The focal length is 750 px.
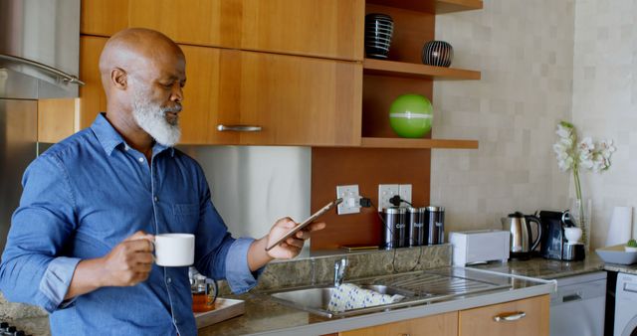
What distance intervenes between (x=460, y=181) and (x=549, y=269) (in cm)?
65

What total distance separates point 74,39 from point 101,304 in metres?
0.87

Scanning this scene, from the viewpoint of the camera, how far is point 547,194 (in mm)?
4438

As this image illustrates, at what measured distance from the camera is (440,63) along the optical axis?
3.43 meters

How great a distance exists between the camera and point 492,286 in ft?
10.2

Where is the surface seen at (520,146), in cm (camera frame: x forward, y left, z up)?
(426, -115, 12)

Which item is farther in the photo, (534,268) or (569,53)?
(569,53)

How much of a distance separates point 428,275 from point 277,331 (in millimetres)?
1203

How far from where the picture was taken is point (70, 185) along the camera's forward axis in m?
1.70

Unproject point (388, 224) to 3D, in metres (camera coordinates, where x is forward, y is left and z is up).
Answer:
(3.45, -0.32, -0.26)

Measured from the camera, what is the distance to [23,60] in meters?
2.01

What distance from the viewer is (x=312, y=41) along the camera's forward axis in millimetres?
2785

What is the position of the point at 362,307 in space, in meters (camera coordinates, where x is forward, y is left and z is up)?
(2.70, -0.16, -0.50)

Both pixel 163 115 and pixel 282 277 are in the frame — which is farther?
pixel 282 277

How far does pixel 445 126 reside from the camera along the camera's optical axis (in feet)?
12.6

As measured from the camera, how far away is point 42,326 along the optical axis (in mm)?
2295

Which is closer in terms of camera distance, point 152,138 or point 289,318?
point 152,138

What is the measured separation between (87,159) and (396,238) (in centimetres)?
195

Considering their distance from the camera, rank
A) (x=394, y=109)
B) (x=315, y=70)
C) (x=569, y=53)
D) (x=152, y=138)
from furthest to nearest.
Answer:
(x=569, y=53)
(x=394, y=109)
(x=315, y=70)
(x=152, y=138)

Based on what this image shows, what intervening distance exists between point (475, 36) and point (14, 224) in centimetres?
288

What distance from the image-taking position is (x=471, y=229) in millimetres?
3986

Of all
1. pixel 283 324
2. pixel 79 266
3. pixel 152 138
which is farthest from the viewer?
pixel 283 324

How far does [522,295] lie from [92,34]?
78.6 inches
